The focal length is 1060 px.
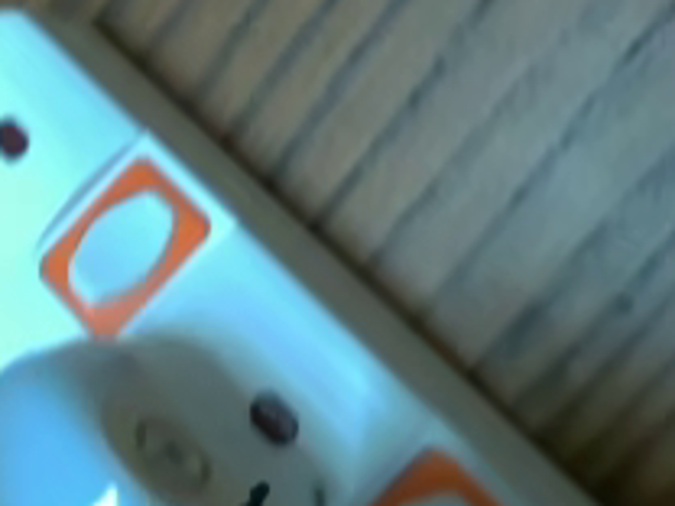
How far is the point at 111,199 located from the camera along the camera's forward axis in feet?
0.463

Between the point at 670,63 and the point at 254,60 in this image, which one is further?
the point at 254,60

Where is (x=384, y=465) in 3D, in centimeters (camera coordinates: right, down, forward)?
(0.5, 2.5, 12.8)

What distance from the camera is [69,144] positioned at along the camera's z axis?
0.470 feet

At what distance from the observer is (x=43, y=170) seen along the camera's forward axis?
0.143 m

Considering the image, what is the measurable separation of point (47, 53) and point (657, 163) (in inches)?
3.30

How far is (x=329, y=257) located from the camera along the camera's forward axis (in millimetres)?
149

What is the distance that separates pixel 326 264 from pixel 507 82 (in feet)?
0.113

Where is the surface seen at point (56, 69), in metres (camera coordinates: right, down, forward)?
(-0.040, -0.026, 0.146)

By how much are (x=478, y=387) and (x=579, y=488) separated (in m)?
0.018

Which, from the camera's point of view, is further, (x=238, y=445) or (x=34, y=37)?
(x=34, y=37)

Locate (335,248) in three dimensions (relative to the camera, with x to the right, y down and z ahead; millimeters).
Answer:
(-1, -1, 153)

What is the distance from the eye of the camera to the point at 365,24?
0.485ft

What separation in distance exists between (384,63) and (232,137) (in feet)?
0.087

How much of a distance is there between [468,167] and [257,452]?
4.7cm

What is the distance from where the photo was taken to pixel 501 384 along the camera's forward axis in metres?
0.144

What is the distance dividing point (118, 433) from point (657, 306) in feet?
0.225

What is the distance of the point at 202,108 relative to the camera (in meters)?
0.159

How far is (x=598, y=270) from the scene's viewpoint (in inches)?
5.44

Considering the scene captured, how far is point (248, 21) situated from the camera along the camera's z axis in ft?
0.509
